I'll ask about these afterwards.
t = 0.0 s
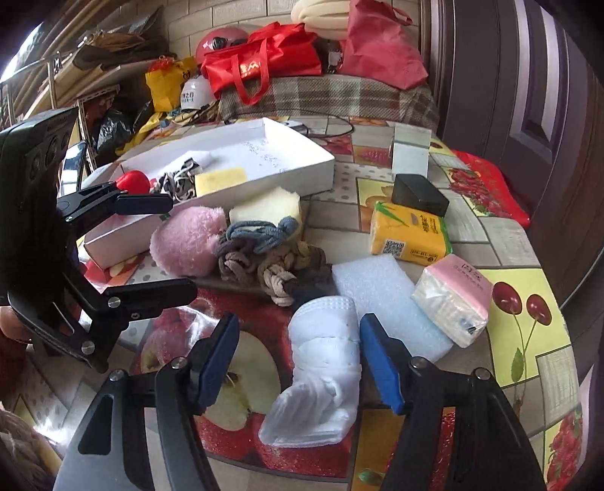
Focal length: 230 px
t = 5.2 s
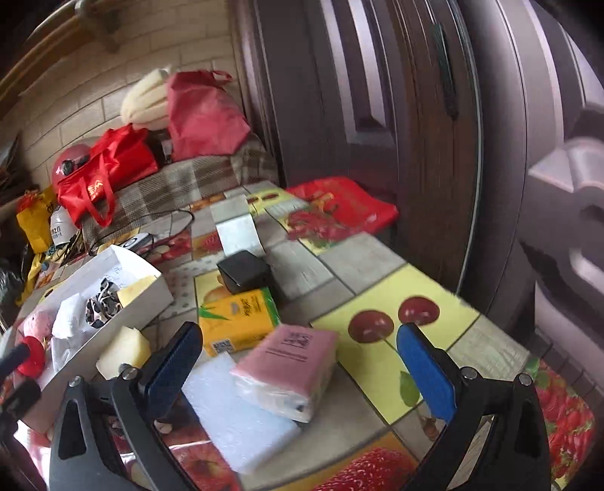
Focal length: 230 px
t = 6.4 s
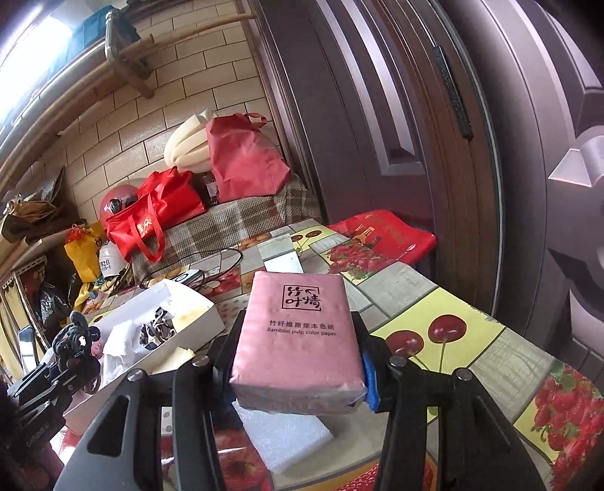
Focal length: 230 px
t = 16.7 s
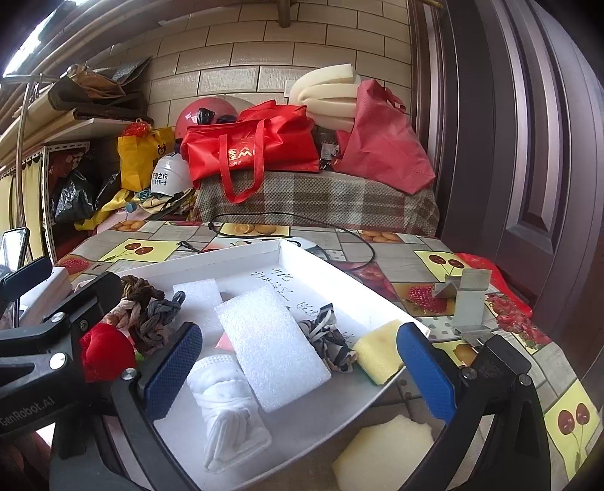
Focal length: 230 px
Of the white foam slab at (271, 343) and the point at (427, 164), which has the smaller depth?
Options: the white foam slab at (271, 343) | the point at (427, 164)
the white foam slab at (271, 343)

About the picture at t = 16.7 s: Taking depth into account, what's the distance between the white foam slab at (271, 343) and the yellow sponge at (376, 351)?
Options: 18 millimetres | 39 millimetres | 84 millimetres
84 millimetres

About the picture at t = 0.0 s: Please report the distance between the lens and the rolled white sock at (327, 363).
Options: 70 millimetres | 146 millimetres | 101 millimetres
101 millimetres

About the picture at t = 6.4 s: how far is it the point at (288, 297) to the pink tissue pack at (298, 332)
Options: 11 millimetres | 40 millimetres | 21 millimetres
21 millimetres

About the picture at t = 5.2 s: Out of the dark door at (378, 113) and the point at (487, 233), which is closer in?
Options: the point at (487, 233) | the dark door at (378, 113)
the point at (487, 233)

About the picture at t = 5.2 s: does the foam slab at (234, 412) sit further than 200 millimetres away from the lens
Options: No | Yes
No

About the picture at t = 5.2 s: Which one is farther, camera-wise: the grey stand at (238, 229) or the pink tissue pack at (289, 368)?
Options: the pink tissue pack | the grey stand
the grey stand

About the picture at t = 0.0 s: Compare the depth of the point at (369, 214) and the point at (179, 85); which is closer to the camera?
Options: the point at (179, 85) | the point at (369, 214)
the point at (369, 214)

